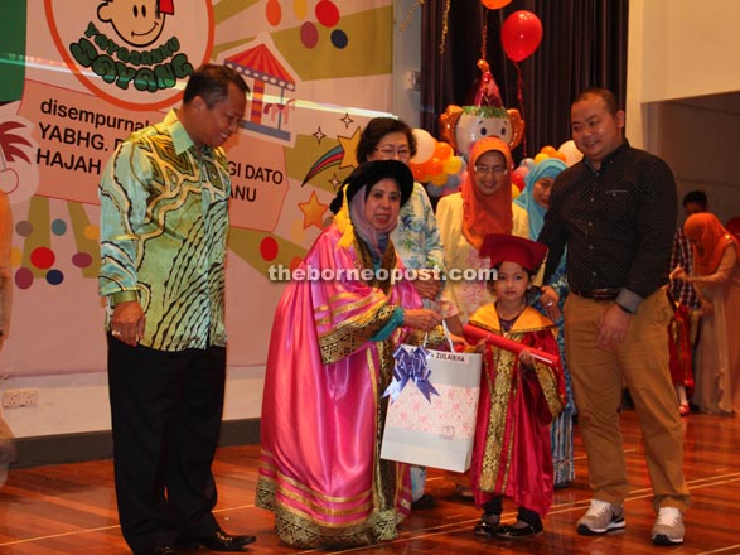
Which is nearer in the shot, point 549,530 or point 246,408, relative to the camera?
point 549,530

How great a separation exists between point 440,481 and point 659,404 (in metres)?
1.56

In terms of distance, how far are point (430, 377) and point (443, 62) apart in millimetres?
3873

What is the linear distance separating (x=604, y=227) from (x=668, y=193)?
0.84ft

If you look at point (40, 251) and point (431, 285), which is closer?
point (431, 285)

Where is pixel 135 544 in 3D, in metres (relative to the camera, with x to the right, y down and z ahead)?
(-0.72, 0.82, 3.37)

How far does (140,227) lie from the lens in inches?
132

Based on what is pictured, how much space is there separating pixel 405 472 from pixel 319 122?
3.25 m

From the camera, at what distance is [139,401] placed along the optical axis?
11.0 ft

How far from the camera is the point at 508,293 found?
13.3ft

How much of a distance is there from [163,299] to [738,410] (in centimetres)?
627

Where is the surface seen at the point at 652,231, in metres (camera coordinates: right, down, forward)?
(0.99, -0.16, 3.82)

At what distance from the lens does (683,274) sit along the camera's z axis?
28.0 feet

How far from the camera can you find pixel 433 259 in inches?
180

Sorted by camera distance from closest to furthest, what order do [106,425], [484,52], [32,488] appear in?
[32,488]
[106,425]
[484,52]

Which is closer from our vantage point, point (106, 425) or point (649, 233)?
point (649, 233)

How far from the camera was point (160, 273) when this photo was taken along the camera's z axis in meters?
3.39

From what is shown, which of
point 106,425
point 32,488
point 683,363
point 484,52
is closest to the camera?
point 32,488

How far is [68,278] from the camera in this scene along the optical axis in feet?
18.4

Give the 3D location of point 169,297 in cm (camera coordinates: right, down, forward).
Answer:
(-62, 6, 340)

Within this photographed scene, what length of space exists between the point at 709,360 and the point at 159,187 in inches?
249

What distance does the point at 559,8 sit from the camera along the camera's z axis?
7959mm

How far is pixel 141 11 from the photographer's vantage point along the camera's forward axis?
5872 mm
